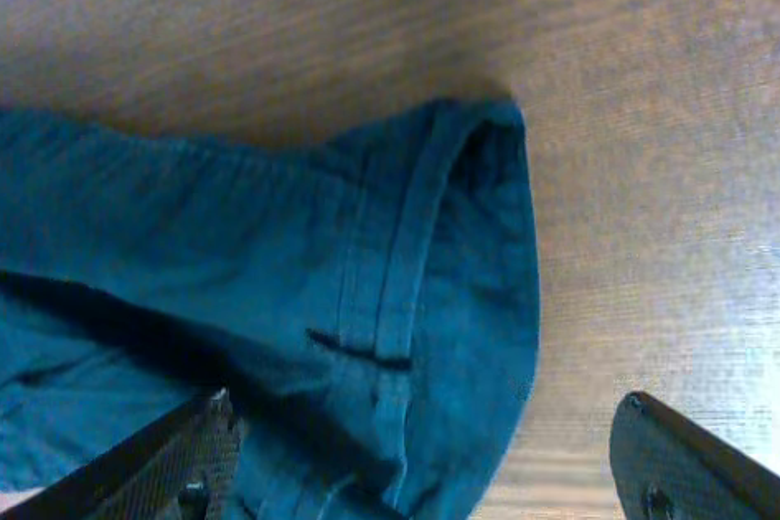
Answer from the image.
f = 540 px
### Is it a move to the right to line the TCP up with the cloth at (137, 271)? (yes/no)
no

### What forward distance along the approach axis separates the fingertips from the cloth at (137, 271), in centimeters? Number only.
10.4

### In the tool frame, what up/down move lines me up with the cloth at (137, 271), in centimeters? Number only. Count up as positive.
-3.1

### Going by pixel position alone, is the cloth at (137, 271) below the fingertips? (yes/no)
no

